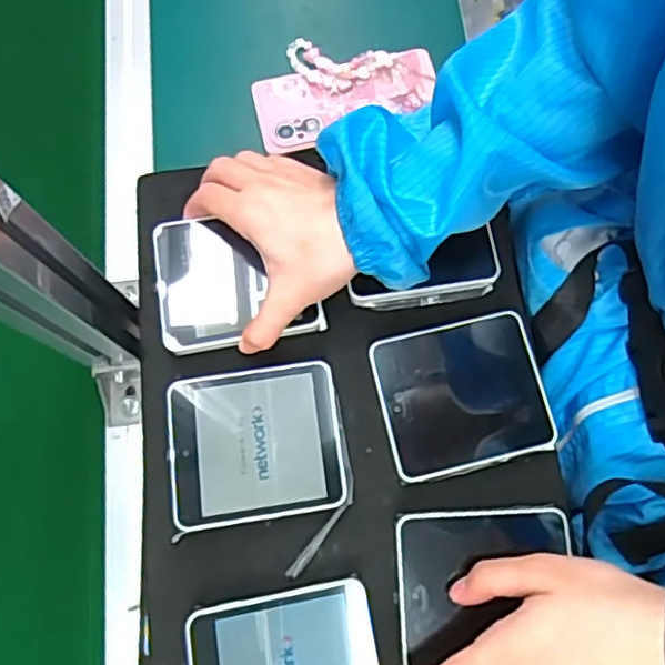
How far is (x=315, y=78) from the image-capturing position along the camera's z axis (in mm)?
615

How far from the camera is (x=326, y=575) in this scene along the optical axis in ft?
1.360

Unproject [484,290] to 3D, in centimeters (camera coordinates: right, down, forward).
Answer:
(10.1, -2.9, 45.2)

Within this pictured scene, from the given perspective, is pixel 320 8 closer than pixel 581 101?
No

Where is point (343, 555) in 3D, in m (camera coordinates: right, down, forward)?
(0.008, 0.127, 0.418)

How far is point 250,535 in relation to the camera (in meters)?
0.424

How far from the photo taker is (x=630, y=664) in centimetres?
32.5

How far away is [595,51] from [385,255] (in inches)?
5.69

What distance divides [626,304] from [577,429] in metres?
0.087

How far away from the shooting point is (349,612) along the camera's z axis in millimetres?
397

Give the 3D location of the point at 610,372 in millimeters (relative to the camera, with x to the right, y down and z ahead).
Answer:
(165, 22, 407)

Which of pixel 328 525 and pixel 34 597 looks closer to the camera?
pixel 328 525

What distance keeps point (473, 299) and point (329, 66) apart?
0.950 ft

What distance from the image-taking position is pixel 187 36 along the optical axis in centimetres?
64.2

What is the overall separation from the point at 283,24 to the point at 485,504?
48.6 cm

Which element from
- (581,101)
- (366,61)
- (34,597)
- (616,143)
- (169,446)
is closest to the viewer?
(581,101)

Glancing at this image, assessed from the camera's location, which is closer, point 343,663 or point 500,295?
point 343,663

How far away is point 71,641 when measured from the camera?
55.2 cm

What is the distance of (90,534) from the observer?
576 mm

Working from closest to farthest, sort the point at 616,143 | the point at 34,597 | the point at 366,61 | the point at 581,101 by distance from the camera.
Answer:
1. the point at 581,101
2. the point at 616,143
3. the point at 34,597
4. the point at 366,61

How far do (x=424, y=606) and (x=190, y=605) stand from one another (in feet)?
0.431

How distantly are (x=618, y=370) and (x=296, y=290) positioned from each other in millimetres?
193

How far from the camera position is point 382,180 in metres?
0.360
